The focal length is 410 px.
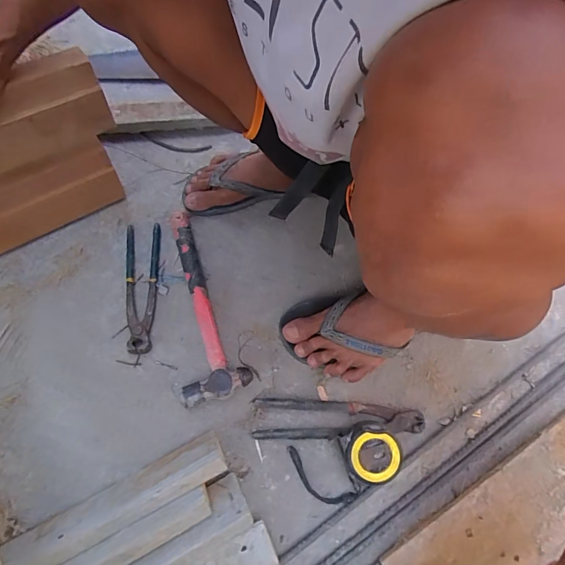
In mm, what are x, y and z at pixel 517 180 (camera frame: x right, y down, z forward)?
(85, -37, 148)

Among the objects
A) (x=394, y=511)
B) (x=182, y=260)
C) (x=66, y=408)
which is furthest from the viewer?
(x=182, y=260)

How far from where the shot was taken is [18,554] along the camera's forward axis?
1.419ft

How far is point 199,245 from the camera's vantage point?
66.2 cm

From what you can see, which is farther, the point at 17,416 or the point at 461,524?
the point at 17,416

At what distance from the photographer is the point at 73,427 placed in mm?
532

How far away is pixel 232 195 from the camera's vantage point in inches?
26.37

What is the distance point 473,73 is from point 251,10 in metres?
0.193

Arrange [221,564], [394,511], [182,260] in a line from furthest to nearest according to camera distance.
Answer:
[182,260] → [394,511] → [221,564]

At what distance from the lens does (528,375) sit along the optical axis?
571 millimetres

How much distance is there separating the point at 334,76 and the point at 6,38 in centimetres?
42.6

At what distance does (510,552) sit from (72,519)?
0.491 metres

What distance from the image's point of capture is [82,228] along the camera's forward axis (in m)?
0.667

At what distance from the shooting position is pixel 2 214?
0.588 metres

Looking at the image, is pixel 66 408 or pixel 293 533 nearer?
pixel 293 533

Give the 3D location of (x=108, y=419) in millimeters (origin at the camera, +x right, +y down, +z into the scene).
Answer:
(-230, 182, 538)

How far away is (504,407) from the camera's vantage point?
1.807 feet

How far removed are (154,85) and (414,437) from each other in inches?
32.03

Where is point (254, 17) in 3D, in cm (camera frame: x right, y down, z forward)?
(-1.9, -18.1, 27.8)

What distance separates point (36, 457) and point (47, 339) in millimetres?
158

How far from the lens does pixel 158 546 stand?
42.9cm

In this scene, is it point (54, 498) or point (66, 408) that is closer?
point (54, 498)

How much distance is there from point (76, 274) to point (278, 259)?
0.316 meters
